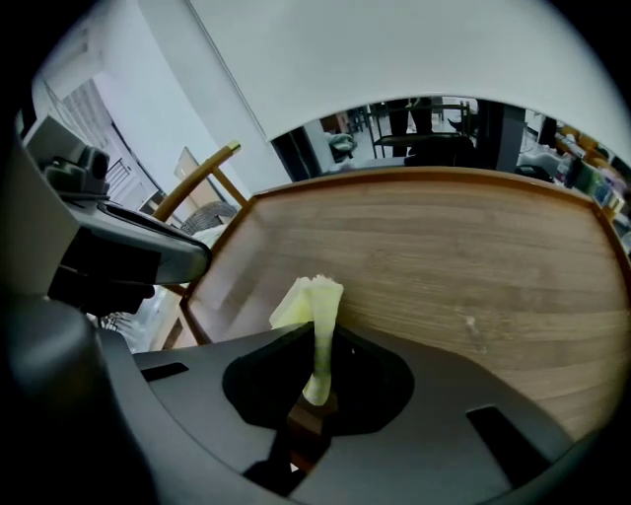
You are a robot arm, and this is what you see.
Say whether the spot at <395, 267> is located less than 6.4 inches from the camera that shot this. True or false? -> true
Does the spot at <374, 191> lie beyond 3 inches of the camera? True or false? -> true
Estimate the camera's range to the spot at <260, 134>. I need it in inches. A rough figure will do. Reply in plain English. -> It's roughly 21 inches from the lens.
